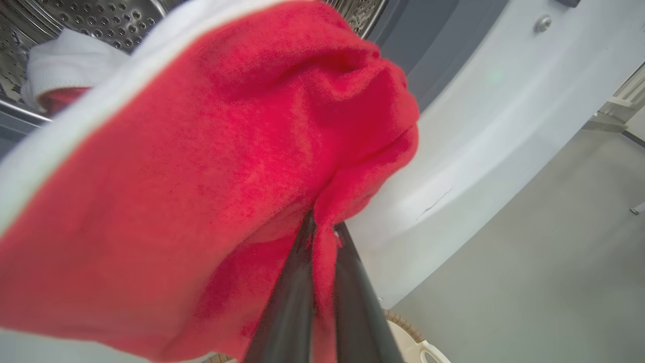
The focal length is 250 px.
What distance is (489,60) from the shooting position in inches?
3.93

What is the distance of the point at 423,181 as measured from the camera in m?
0.152

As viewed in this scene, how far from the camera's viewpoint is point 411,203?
0.543 feet

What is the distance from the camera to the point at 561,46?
0.103m

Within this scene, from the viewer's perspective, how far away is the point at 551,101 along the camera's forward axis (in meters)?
0.123

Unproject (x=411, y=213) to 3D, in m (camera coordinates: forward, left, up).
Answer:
(0.175, -0.065, -0.026)

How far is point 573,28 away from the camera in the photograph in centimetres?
9.9

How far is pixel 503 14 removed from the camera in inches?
3.40

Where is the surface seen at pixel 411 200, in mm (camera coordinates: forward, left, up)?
(164, -61, -16)

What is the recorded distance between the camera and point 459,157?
139 millimetres

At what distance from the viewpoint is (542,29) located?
0.095 metres

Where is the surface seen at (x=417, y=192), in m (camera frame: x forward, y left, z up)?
(0.159, -0.063, -0.011)
